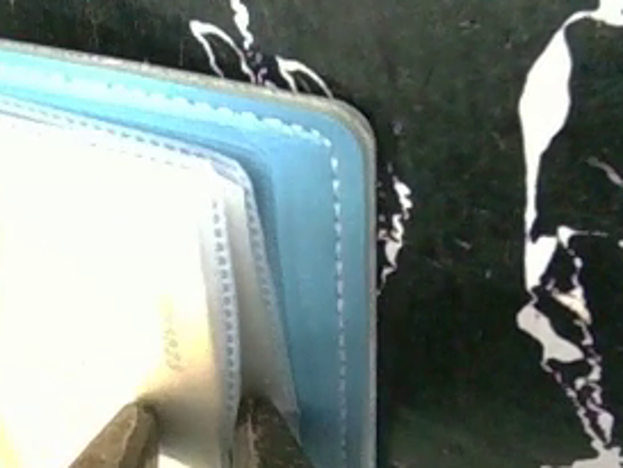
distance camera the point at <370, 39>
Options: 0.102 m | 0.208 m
0.102 m
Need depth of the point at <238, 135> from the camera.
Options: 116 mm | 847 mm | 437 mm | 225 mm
116 mm
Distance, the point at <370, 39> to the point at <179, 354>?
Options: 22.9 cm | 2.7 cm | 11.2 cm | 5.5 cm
5.5 cm
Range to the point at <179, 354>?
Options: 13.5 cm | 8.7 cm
13.5 cm
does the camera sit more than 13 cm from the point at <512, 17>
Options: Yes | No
No
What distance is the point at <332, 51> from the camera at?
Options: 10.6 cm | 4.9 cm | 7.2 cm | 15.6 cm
10.6 cm
